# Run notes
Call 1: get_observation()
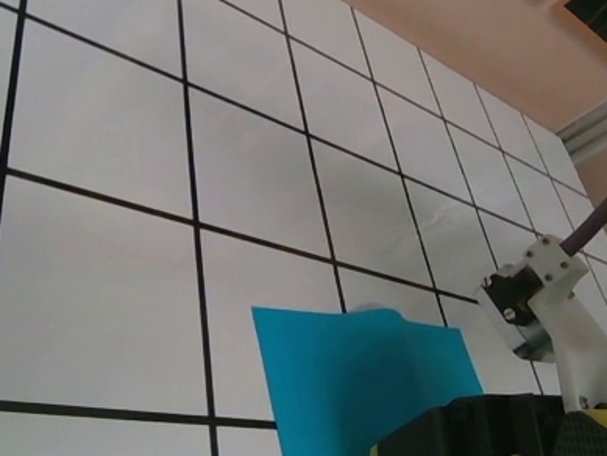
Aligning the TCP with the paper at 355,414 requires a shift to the right.
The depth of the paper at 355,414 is 32.2 centimetres.
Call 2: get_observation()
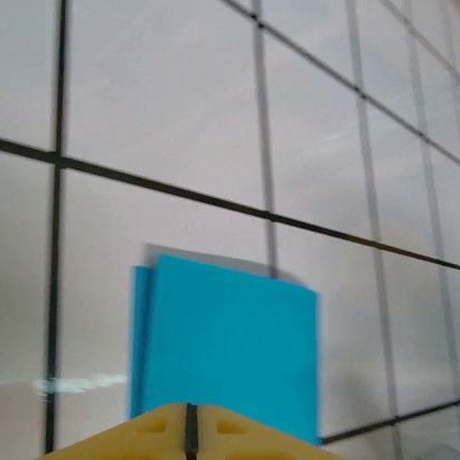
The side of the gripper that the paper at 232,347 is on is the right.
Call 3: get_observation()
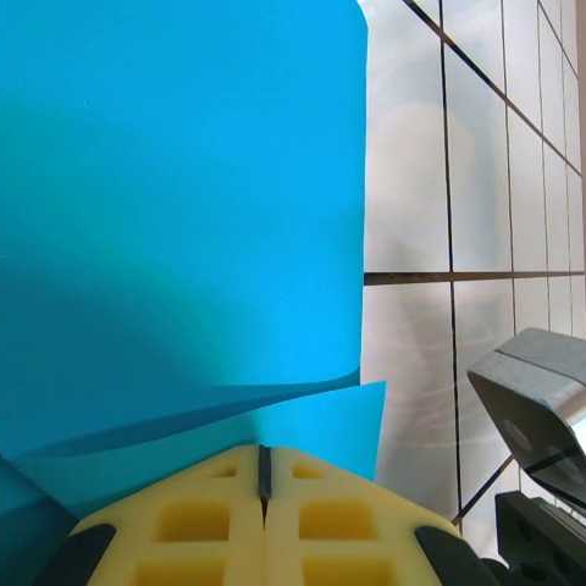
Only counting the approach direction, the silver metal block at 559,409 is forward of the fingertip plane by 1.3 centimetres.
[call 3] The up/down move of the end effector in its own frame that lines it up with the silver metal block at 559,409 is 0.5 centimetres up.
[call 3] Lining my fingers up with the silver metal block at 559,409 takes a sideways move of 6.3 centimetres right.
